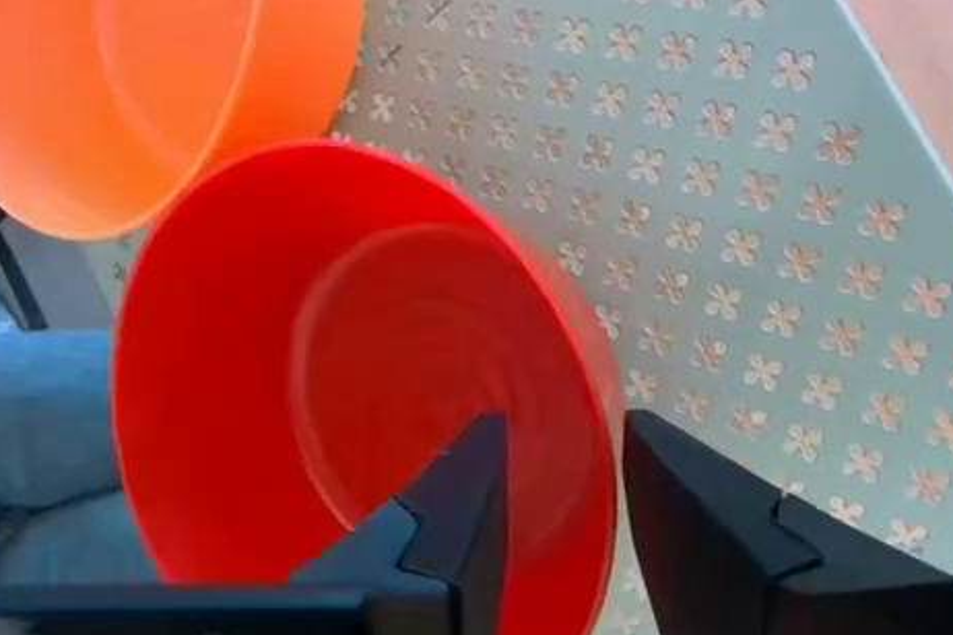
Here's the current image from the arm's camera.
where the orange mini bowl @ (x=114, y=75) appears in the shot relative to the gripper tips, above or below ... above
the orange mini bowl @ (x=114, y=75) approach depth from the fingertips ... 11.6 cm
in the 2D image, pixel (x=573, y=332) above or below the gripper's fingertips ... above
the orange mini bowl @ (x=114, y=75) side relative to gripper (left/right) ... left
